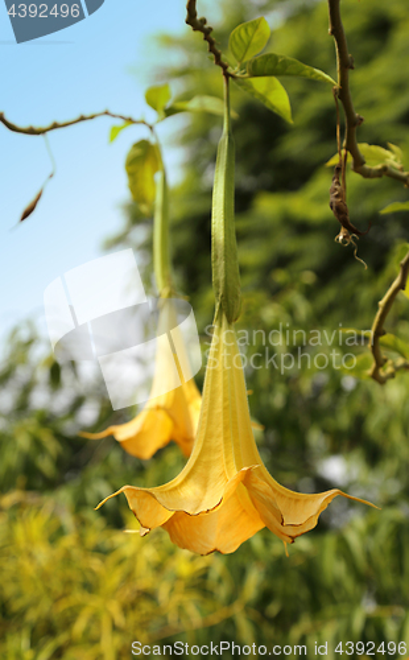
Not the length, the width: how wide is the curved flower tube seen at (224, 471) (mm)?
176
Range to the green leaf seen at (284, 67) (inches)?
21.3
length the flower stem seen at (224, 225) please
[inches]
6.7
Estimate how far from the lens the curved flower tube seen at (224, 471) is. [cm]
47.5
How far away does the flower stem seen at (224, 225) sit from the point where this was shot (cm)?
47.6
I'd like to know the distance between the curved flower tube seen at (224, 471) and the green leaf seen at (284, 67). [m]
0.309
